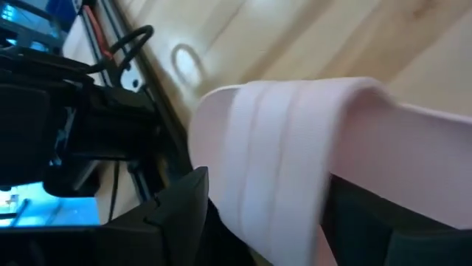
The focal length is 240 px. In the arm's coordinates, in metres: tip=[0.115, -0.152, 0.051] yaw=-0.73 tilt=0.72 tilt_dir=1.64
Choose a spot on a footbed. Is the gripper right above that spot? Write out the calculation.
Footbed: at (435, 148)
Where the gripper would land: (270, 175)
Offset right in the picture: about 0.072 m
Offset up in the picture: about 0.014 m
Picture right, in the arm's axes = (cos(yaw), sin(yaw)) = (cos(-0.73), sin(-0.73)) = (0.745, -0.667)
Picture up, in the arm's axes = (-sin(yaw), cos(yaw)) = (0.667, 0.745)
Move = offset right * picture right + offset up * picture up = 0.072 * (0.745, -0.667) + 0.014 * (0.667, 0.745) = (0.063, -0.038) m
New position = tip + move = (0.115, -0.152) + (0.063, -0.038) = (0.178, -0.190) m
Length of the move = sqrt(0.063^2 + (-0.038)^2) = 0.074 m
Lined up (within 0.02 m)? 0.074 >= 0.02, so no
